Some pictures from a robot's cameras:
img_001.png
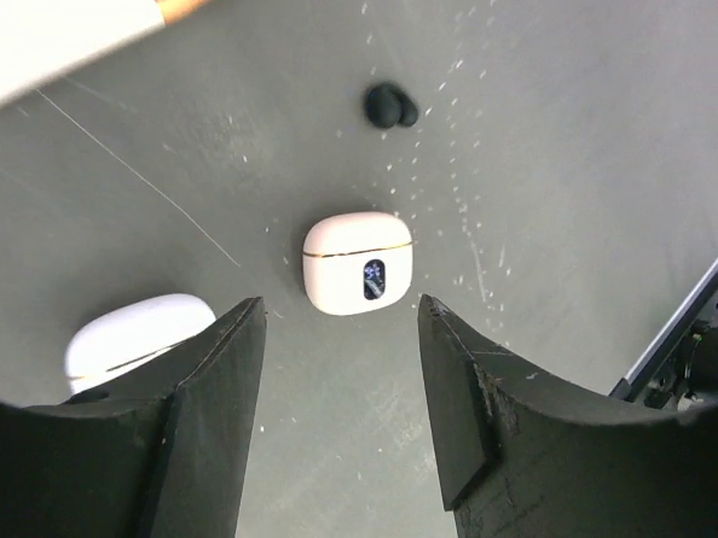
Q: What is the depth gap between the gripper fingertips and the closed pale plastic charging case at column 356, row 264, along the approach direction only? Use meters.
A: 0.044
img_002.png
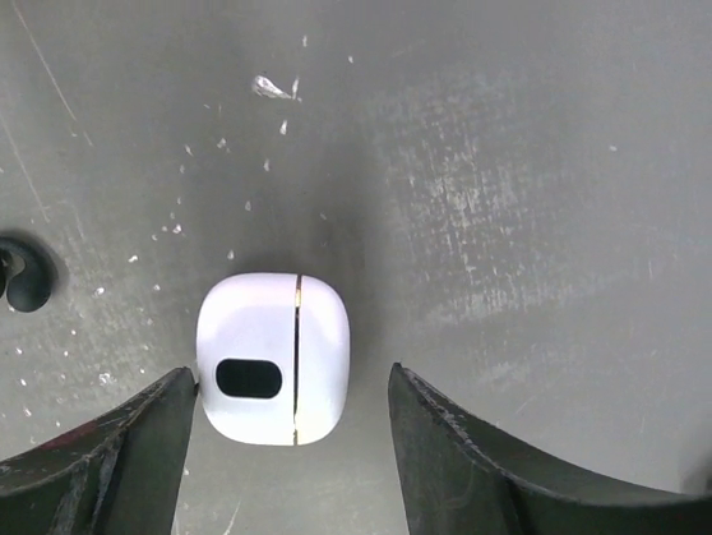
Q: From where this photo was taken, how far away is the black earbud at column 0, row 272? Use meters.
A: 0.151
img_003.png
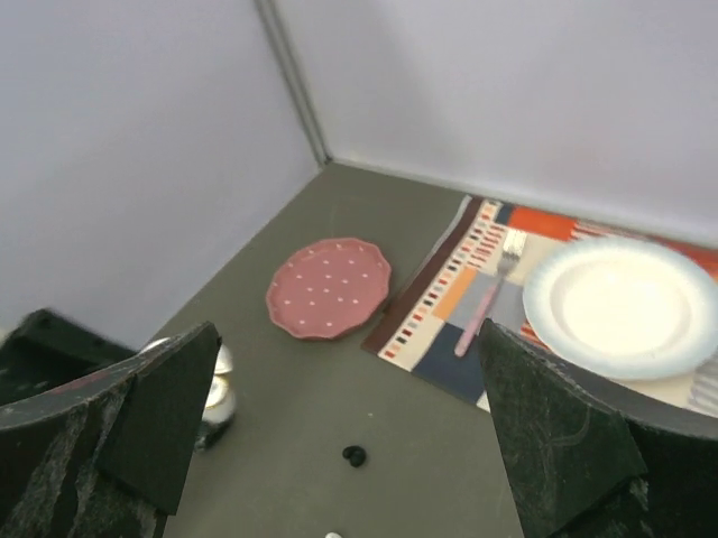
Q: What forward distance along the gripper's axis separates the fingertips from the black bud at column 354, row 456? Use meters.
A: 0.080
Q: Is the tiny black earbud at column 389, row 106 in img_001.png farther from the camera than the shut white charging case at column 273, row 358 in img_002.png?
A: Yes.
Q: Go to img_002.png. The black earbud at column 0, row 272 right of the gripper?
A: No.
